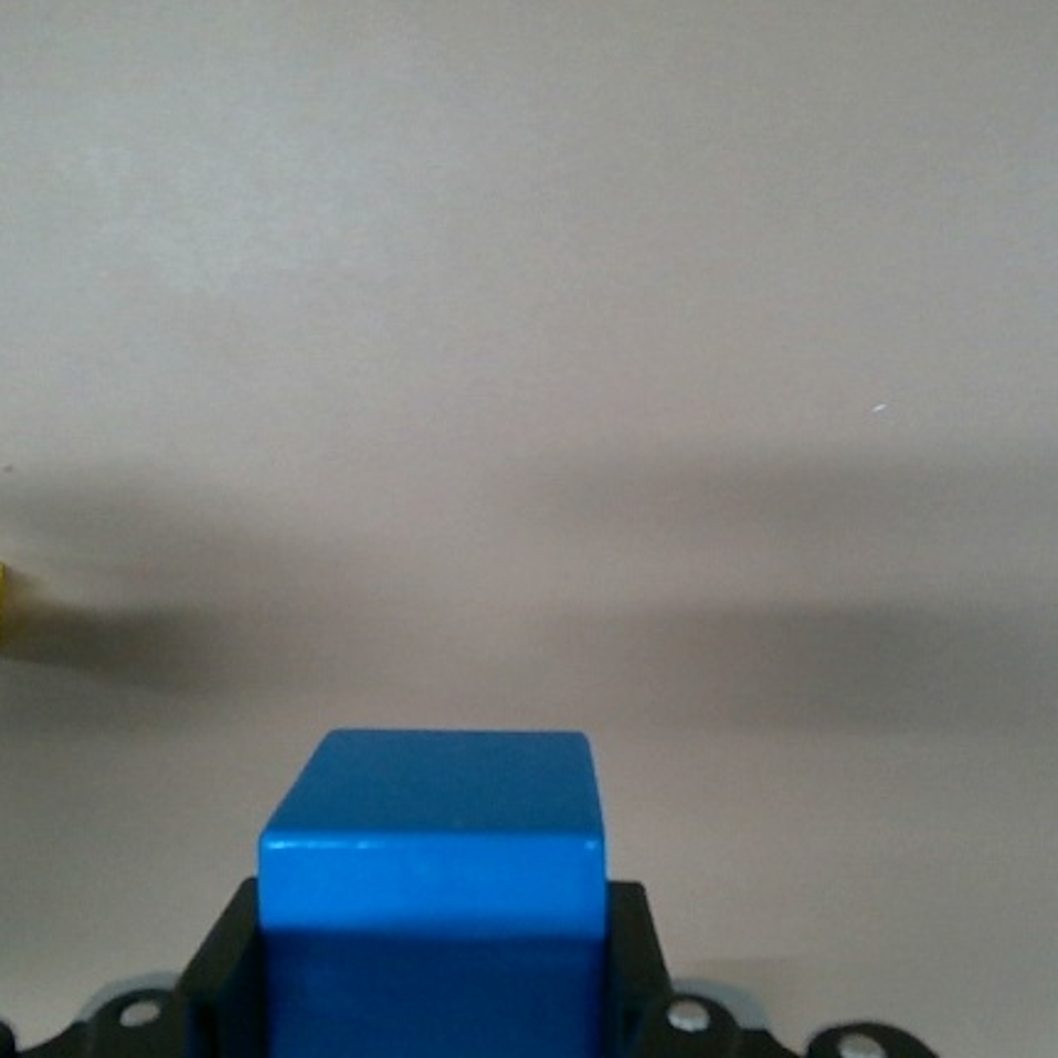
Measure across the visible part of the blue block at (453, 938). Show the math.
True size ≈ 4.7 cm
Edges: (266, 936), (604, 941)
Apparent size = √((604 - 266)² + (941 - 936)²) = 338 px
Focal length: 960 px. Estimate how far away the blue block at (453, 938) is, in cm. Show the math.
Distance = focal length × true size / apparent size = 960 × 4.7 / 338 = 13.3 cm
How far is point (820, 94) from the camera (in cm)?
37.0
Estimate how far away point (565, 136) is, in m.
0.380
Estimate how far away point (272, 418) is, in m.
0.419
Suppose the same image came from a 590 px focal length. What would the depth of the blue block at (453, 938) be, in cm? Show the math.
Distance = focal length × true size / apparent size = 590 × 4.7 / 338 = 8.2 cm
